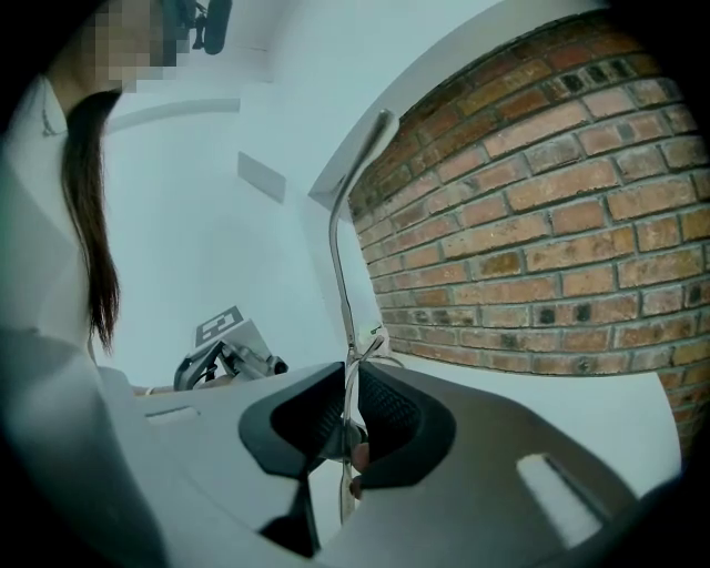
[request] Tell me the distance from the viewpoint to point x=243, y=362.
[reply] ~0.123 m
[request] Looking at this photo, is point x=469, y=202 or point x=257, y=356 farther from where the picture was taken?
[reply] point x=469, y=202
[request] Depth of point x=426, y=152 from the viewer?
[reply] ~0.345 m
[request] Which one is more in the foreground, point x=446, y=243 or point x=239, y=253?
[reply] point x=446, y=243
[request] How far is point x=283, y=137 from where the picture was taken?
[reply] ~0.499 m
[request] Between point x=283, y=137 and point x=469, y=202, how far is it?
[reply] ~0.680 m
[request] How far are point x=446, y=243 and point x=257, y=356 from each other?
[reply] ~0.428 m
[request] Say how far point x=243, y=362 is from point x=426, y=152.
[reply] ~0.532 m
